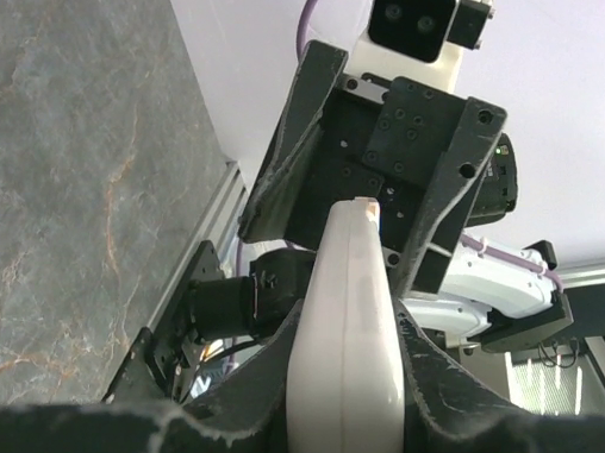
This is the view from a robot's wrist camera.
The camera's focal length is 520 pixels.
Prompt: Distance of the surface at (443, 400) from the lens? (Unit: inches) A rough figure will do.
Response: approx. 3 inches

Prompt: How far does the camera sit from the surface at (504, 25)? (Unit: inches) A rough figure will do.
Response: approx. 26 inches

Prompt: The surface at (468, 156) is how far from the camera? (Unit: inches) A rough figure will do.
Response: approx. 9 inches

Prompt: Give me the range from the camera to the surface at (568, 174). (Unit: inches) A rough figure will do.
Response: approx. 30 inches

